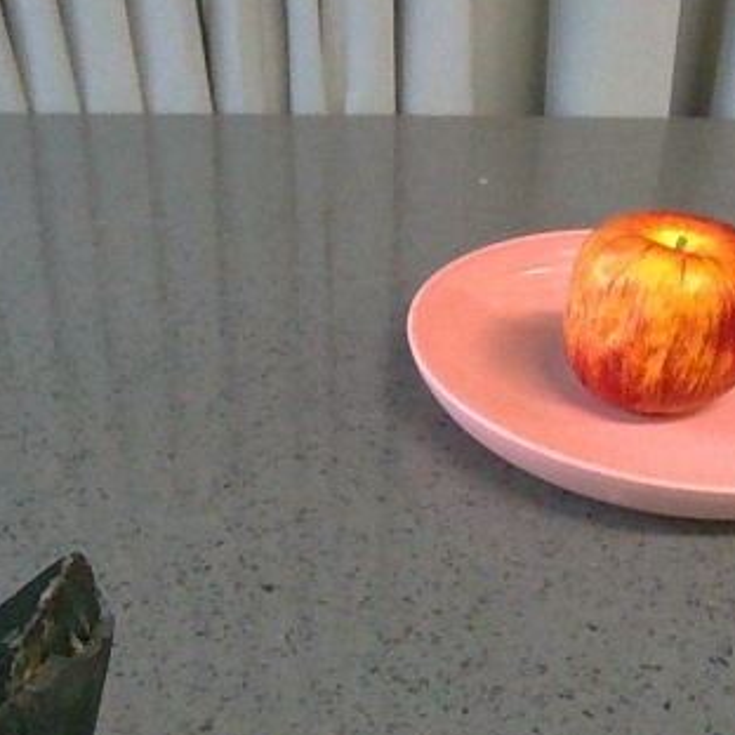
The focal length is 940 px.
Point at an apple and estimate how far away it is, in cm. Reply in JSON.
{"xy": [672, 290], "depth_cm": 30.0}
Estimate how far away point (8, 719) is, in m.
0.08
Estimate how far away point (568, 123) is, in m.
0.71
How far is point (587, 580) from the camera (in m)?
0.27
